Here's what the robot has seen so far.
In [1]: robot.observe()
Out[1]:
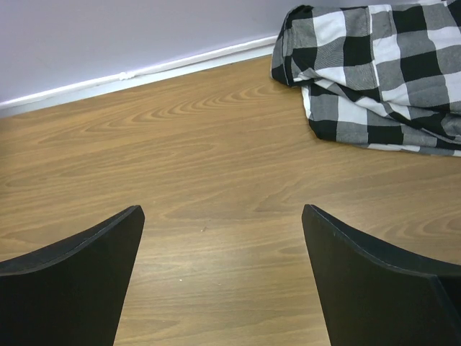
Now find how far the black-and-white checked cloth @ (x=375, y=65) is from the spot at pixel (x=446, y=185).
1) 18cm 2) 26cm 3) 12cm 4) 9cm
1) 18cm
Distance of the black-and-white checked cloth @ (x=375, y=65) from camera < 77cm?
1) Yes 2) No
1) Yes
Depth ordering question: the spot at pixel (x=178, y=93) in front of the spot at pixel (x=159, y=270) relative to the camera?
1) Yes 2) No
2) No
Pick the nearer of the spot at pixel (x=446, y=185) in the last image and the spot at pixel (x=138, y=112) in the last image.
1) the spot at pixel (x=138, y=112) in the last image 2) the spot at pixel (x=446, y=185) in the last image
2) the spot at pixel (x=446, y=185) in the last image
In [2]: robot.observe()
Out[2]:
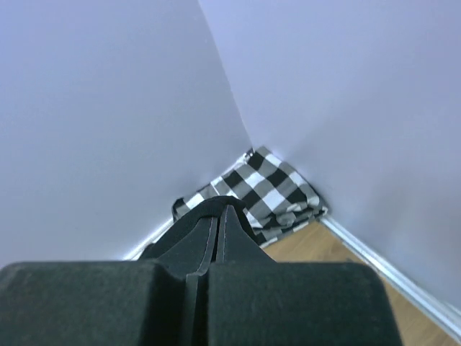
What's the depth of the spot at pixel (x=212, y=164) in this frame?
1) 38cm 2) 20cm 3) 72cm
3) 72cm
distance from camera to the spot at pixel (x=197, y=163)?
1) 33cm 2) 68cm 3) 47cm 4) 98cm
2) 68cm
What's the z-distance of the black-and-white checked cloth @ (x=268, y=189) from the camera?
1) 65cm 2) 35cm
1) 65cm
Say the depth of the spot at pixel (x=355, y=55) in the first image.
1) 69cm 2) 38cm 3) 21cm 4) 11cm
2) 38cm
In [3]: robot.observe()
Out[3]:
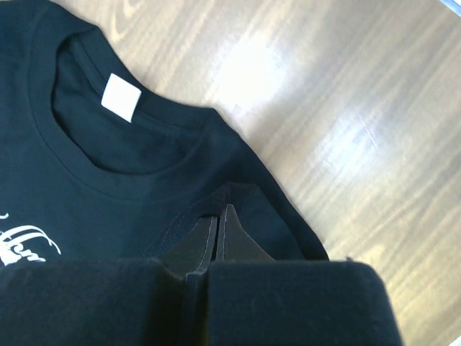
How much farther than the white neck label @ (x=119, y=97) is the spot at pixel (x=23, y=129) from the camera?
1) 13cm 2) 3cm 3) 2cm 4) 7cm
2) 3cm
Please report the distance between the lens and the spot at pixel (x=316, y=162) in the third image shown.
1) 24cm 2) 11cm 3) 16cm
1) 24cm
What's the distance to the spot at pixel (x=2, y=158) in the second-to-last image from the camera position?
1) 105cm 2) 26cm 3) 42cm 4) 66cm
3) 42cm
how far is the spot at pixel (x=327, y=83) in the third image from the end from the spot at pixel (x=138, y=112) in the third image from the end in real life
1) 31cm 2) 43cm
1) 31cm
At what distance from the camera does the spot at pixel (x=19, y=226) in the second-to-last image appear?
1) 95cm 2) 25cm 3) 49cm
3) 49cm
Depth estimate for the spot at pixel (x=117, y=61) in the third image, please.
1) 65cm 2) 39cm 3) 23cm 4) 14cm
3) 23cm
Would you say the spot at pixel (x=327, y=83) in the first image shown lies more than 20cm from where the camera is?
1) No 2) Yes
2) Yes
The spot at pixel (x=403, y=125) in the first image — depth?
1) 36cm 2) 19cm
1) 36cm
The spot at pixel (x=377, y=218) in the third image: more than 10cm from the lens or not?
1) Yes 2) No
1) Yes
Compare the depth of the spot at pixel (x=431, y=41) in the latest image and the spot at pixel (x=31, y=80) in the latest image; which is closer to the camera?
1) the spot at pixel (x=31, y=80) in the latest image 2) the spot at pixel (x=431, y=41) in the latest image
2) the spot at pixel (x=431, y=41) in the latest image
